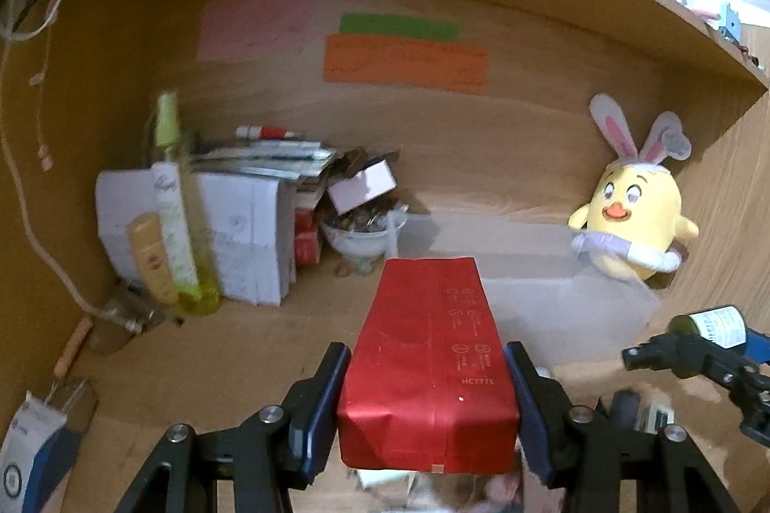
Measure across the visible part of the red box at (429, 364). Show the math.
Physical size ≈ 5.0 cm
Opposite edges: (350, 362), (506, 367)
Apparent size = √((506 − 350)² + (367 − 362)²) = 156 px
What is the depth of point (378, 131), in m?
0.404
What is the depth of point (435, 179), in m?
0.453
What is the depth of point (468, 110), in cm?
40.9
